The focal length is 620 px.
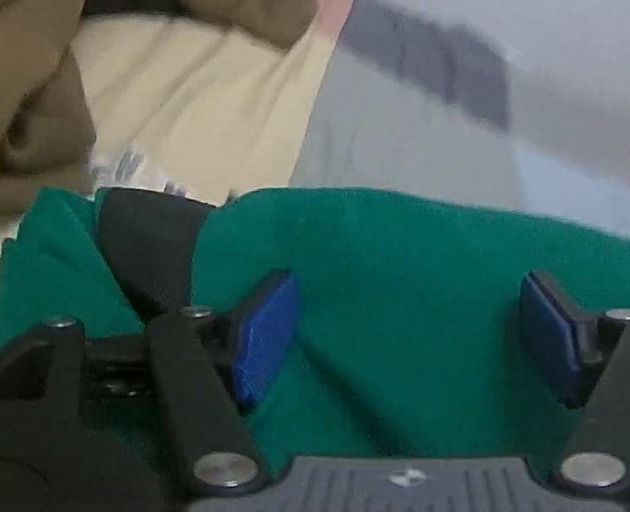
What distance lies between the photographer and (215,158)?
0.361m

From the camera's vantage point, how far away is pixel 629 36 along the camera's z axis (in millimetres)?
1424

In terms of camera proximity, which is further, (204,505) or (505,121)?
(505,121)

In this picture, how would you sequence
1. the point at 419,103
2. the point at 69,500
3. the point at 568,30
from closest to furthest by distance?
the point at 69,500, the point at 419,103, the point at 568,30

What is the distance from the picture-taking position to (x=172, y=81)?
392 millimetres

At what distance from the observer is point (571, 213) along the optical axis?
0.456 meters

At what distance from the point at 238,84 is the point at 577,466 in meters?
0.391

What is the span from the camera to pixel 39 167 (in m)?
0.271

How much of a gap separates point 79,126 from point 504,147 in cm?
34.0

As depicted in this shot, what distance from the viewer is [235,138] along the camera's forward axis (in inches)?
14.98

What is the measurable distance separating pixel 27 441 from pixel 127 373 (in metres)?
0.032

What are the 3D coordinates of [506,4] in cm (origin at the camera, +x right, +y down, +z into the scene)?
(47.7, -63.2, 142.9)

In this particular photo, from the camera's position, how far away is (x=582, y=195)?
48.0 cm

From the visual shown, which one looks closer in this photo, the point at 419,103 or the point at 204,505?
the point at 204,505

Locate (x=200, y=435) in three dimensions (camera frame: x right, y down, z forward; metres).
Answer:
(-0.014, 0.022, 0.074)

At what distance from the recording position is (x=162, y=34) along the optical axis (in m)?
0.422

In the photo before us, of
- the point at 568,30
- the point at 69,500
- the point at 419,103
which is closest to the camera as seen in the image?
the point at 69,500

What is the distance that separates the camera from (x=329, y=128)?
0.426 metres

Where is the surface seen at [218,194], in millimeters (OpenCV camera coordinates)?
(-54, -33, 342)

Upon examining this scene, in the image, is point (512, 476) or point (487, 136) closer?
point (512, 476)

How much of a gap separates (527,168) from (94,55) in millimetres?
340

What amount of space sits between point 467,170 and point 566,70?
1285mm

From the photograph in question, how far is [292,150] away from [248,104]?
48mm
